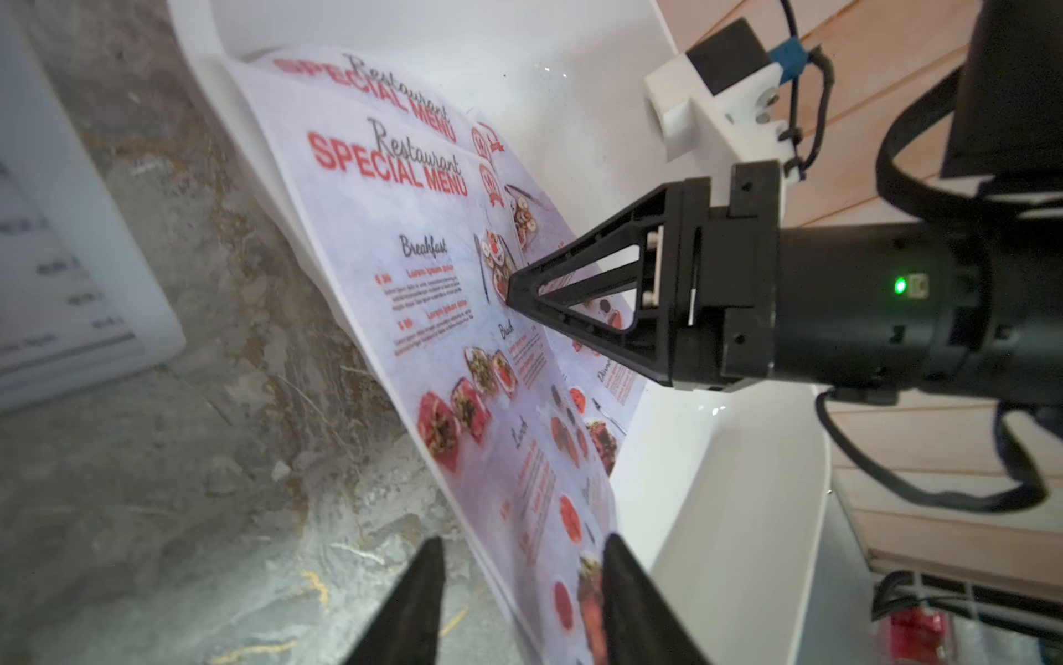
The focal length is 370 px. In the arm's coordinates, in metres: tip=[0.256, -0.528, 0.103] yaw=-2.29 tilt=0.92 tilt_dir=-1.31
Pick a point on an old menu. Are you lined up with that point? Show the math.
Old menu: pixel (426, 213)
Going straight down, the gripper lands at: (498, 541)
Error right in the picture ~ -0.019 m
Error up in the picture ~ 0.100 m
Picture right, in the arm's axes = (cos(yaw), sin(yaw)) = (cos(-2.29), sin(-2.29)) = (-0.659, -0.752)
Picture up, in the arm's axes = (-sin(yaw), cos(yaw)) = (0.752, -0.659)
Move = error right * picture right + error up * picture up = -0.019 * (-0.659, -0.752) + 0.100 * (0.752, -0.659) = (0.088, -0.052) m
New position = tip + move = (0.256, -0.528) + (0.088, -0.052) = (0.344, -0.580) m
Distance to move = sqrt(0.088**2 + (-0.052)**2) = 0.102 m
Lined up (within 0.02 m)? 0.102 >= 0.02, so no
